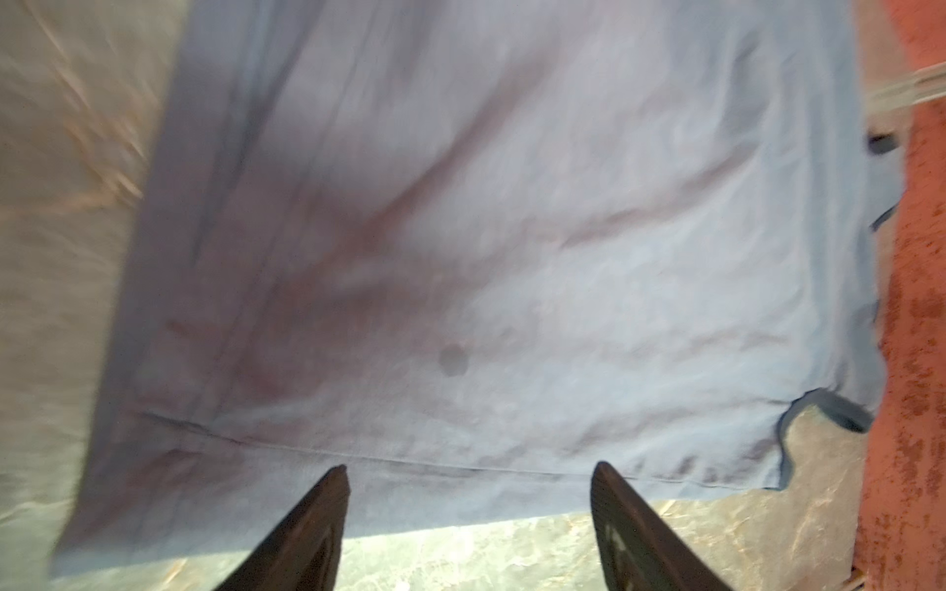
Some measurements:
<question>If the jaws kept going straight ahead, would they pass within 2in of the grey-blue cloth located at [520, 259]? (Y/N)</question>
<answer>Y.</answer>
